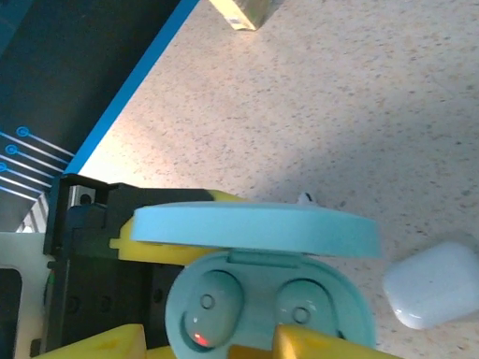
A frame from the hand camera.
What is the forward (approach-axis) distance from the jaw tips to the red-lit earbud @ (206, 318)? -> roughly 0.9 cm
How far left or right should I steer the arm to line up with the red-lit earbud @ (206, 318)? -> left by 0.1 cm
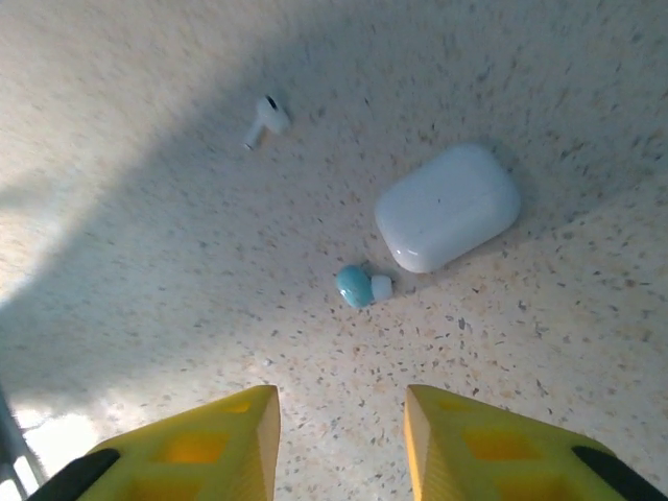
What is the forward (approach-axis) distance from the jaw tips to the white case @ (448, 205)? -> roughly 9.7 cm
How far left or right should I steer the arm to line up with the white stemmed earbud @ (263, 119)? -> left by 4.3 cm
